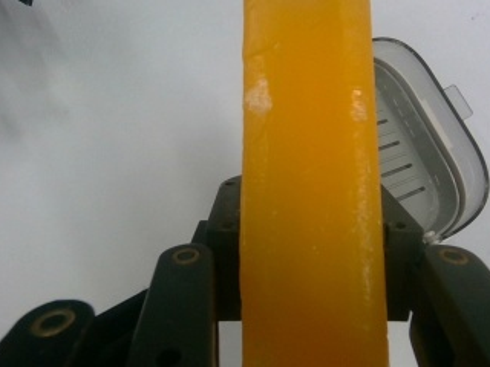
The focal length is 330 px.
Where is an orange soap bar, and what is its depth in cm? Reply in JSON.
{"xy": [313, 237], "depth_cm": 6.9}
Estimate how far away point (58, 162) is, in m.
0.240
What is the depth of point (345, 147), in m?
0.071
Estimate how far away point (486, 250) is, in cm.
22.2
